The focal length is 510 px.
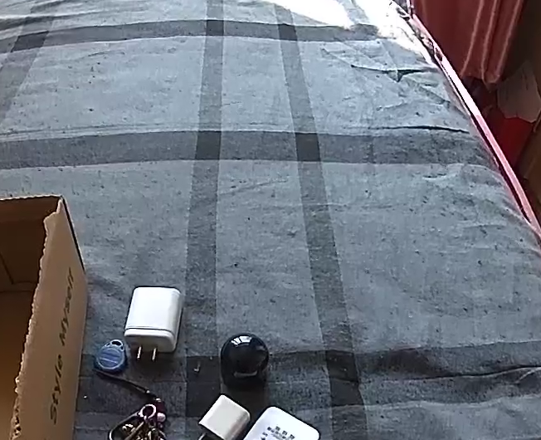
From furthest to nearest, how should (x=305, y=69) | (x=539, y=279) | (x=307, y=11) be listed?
(x=307, y=11) > (x=305, y=69) > (x=539, y=279)

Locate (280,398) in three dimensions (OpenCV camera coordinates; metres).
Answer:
(0.010, 0.139, 0.385)

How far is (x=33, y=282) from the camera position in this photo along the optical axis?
42.9cm

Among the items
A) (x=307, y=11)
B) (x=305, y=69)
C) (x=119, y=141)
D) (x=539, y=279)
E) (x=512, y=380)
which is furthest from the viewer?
(x=307, y=11)

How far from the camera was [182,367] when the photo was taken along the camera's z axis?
0.400m

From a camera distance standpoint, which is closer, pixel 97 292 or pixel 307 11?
pixel 97 292

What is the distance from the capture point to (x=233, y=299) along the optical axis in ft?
1.468

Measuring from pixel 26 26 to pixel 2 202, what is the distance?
22.59 inches

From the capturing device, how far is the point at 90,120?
61.5cm

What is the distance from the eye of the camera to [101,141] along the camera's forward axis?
58.8 cm

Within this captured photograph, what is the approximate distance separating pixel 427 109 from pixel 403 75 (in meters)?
0.084

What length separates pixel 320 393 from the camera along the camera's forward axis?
0.389 metres

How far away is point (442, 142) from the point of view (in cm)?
62.5

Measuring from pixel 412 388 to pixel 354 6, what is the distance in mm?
712

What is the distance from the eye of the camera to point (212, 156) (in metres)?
0.579

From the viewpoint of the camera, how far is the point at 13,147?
575 millimetres

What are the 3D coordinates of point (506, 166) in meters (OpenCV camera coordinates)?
(0.342, -0.087, 0.684)

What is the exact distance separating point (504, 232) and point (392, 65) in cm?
34.0

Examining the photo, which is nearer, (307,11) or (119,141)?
(119,141)

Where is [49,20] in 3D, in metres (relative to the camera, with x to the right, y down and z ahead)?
(-0.371, -0.366, 0.792)

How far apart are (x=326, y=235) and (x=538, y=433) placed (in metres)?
0.277

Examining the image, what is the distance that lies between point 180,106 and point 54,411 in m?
0.440

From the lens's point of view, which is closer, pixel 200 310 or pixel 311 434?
pixel 311 434
